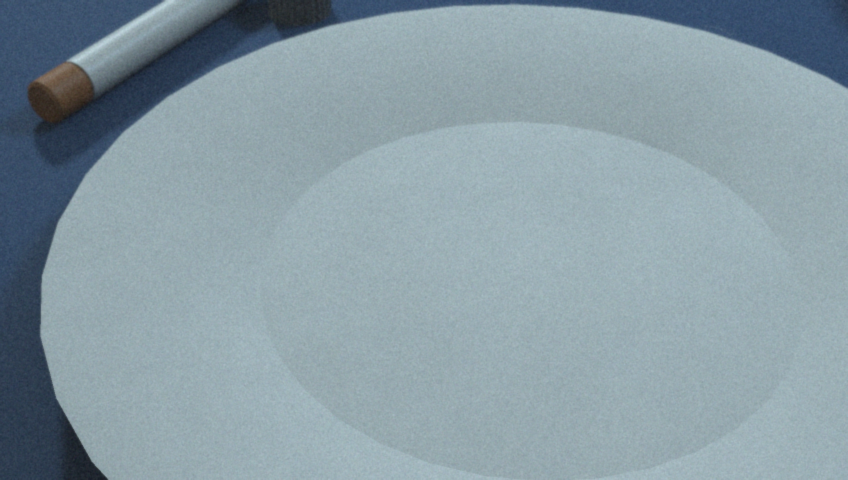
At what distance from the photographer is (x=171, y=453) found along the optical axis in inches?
9.55

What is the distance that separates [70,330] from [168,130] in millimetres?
83

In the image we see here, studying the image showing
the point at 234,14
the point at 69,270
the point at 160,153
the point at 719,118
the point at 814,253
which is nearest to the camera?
the point at 69,270

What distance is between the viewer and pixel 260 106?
34.7 cm

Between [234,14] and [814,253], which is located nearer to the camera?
[814,253]

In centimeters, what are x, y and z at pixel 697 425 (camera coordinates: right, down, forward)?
(6.1, 4.1, 26.2)

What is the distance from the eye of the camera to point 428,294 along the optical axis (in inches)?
11.65

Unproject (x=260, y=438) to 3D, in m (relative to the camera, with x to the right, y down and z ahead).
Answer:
(-0.035, 0.042, 0.251)

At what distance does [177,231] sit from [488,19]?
0.135m

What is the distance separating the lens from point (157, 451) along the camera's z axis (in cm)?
24.2

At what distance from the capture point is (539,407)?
10.48 inches

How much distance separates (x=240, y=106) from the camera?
1.134 ft

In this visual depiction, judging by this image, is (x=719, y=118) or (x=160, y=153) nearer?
(x=160, y=153)

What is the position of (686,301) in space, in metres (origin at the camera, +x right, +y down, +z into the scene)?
(0.066, 0.015, 0.294)

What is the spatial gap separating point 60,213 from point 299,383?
10.0cm

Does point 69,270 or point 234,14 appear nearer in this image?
point 69,270

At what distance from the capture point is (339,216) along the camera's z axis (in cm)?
32.1

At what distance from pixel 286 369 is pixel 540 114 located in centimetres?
12.7

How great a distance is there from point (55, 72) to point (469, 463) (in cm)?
19.0

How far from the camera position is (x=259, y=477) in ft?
0.789

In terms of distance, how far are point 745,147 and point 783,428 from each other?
0.106m

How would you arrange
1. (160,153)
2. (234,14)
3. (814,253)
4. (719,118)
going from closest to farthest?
(814,253), (160,153), (719,118), (234,14)

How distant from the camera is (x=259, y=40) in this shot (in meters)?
0.403
